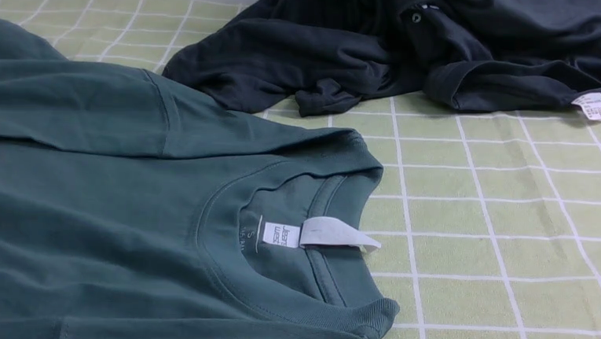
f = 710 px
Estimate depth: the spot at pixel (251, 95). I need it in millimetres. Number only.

532

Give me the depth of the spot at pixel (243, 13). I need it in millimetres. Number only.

589

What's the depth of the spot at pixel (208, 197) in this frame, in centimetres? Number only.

43.3

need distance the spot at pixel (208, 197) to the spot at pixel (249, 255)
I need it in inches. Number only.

2.6

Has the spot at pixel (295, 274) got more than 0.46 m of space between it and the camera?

No

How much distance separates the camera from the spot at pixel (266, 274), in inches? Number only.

14.4

